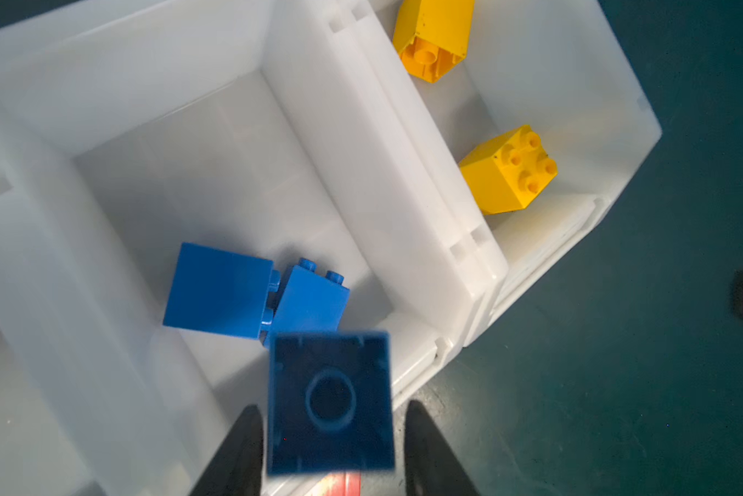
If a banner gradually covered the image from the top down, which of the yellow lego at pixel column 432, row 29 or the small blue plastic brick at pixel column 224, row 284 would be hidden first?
The yellow lego

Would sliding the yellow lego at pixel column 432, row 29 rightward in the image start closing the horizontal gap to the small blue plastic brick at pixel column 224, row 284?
No

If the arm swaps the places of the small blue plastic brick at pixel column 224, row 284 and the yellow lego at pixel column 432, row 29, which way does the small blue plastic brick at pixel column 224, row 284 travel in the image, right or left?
Right

